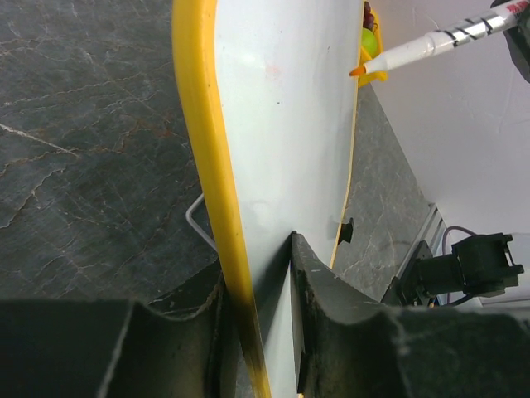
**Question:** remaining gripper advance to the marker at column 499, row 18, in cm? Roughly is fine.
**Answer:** Approximately 6 centimeters.

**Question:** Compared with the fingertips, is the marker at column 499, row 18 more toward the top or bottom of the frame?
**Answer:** Top.

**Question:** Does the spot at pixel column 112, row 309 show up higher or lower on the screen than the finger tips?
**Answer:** Lower.

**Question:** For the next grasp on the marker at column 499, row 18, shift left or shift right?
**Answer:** Right.

